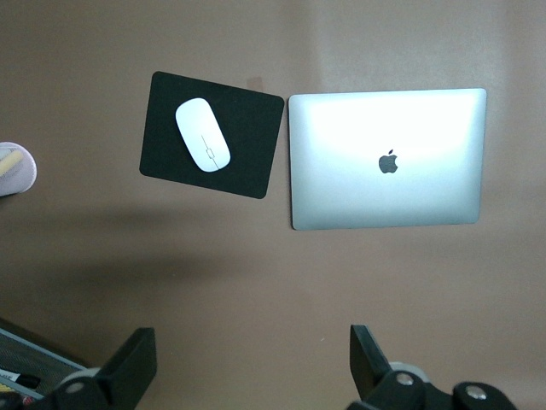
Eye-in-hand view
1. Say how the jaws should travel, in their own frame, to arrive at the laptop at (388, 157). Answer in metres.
right: 0.187, up: 0.111, forward: 0.365
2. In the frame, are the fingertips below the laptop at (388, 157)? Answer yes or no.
Yes.
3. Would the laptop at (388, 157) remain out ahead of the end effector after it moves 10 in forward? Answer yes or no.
Yes.
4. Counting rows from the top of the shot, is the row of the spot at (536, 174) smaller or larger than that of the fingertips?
Smaller.
